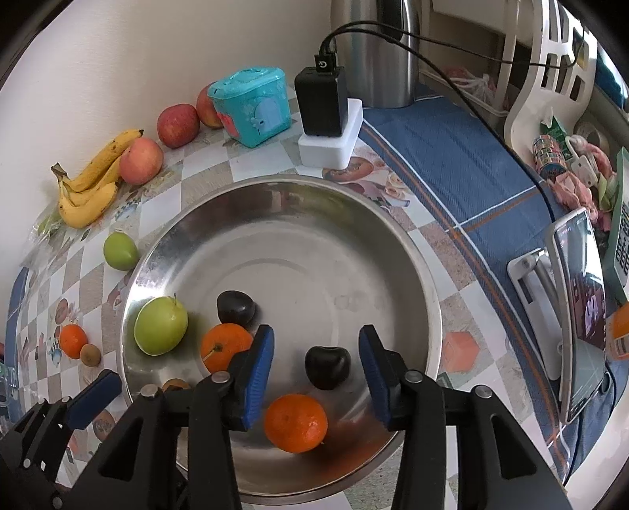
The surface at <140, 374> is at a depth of 14 centimeters.
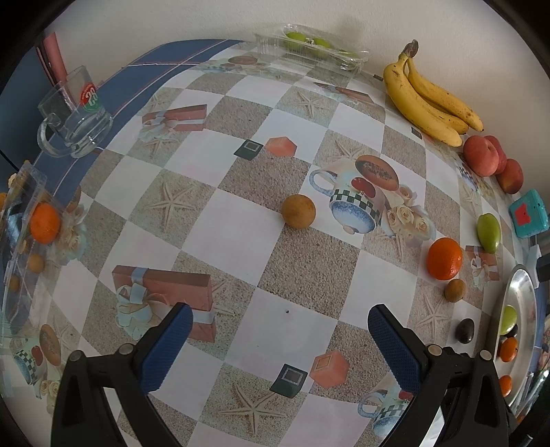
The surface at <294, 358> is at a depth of 14 centimeters.
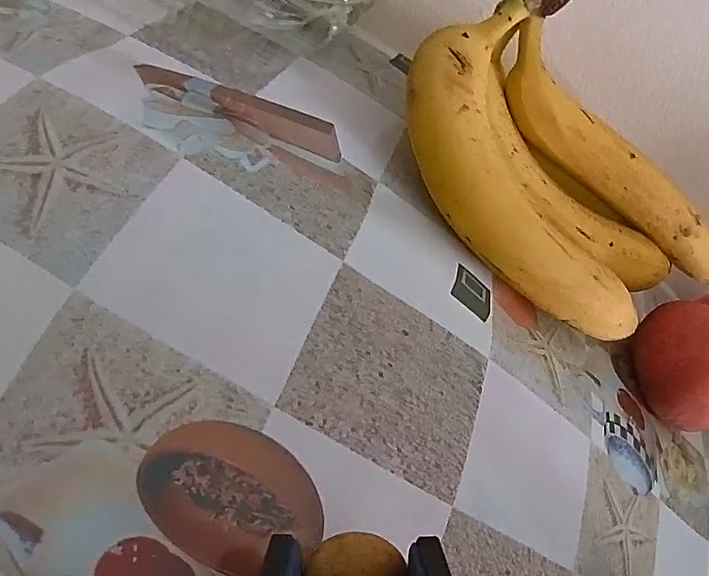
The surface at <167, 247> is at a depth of 16 centimeters.
